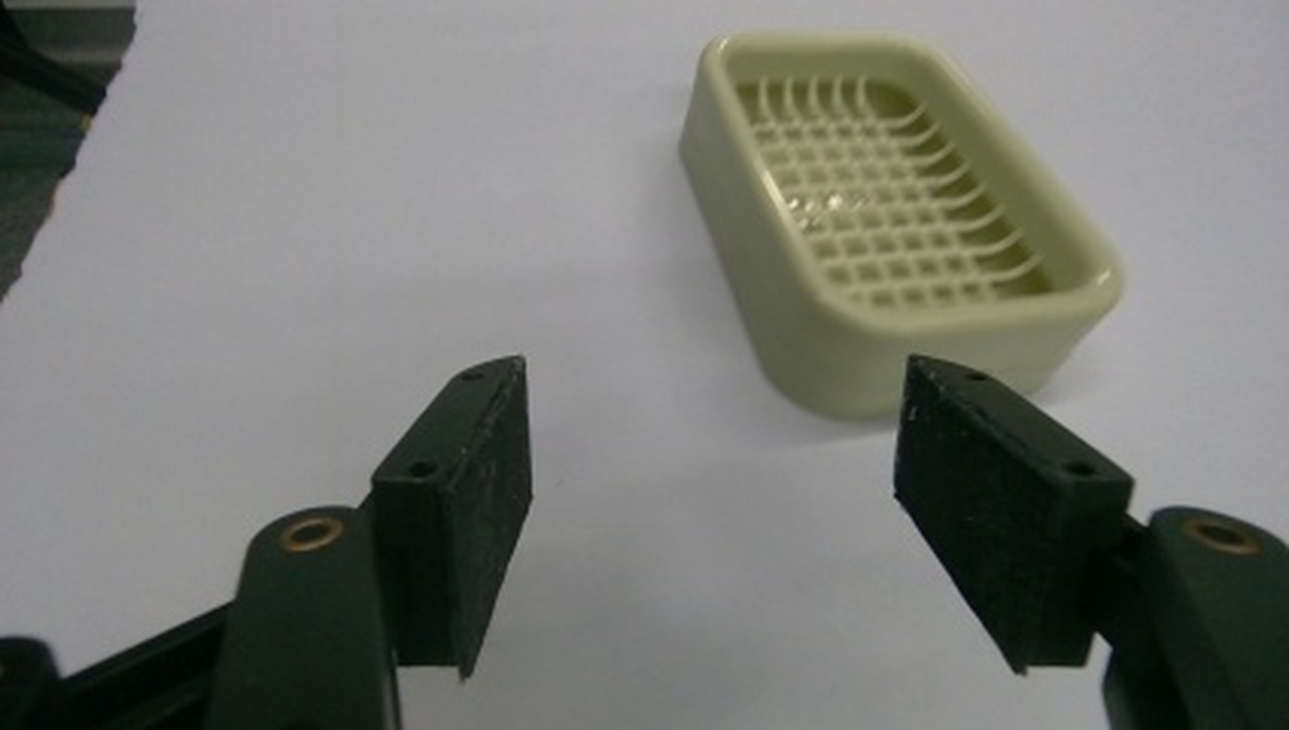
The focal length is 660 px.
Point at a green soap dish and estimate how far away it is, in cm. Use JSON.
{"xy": [907, 238], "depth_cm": 18.4}
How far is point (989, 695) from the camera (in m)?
0.130
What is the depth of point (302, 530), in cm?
6.6
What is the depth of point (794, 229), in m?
0.157
